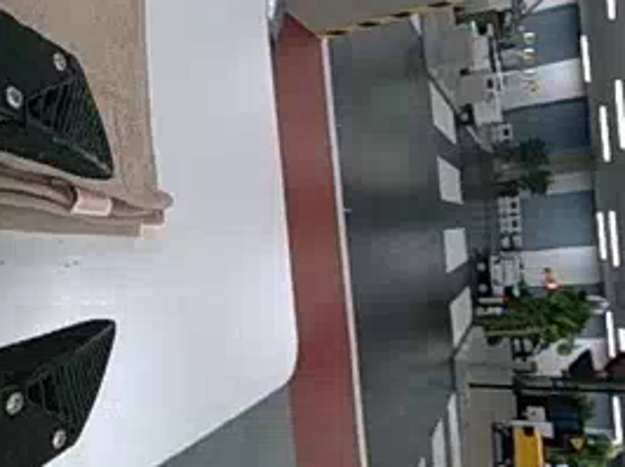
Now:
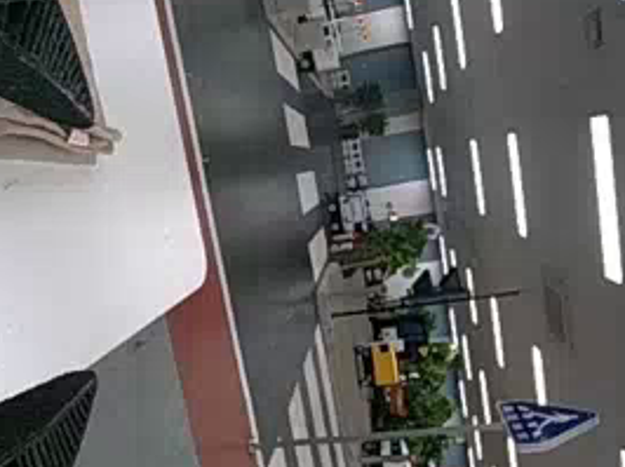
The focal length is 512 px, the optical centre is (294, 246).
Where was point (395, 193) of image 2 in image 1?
[555, 258]
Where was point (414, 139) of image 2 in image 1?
[582, 201]
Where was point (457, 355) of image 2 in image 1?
[619, 454]
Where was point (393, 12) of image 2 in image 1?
[568, 65]
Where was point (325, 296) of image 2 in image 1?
[464, 364]
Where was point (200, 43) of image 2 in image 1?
[355, 95]
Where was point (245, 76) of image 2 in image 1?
[398, 128]
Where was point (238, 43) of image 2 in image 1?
[394, 96]
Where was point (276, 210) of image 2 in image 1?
[417, 266]
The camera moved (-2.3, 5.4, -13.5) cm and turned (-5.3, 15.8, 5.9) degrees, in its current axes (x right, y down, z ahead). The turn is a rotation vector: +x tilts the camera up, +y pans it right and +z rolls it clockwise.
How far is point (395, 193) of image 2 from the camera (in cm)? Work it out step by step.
Same point in image 1: (555, 258)
Lens distortion: small
Corrected for the turn = (555, 258) rotated by (5.3, -15.8, -5.9) degrees = (394, 194)
Parallax in x = 394 − 395 = -1 px, too small to triangulate
Depth by eye ≈ 1297.3 cm
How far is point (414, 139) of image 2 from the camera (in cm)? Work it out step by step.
Same point in image 1: (582, 201)
Lens distortion: small
Corrected for the turn = (582, 201) rotated by (5.3, -15.8, -5.9) degrees = (413, 140)
Parallax in x = 413 − 414 = -1 px, too small to triangulate
Depth by eye ≈ 1265.8 cm
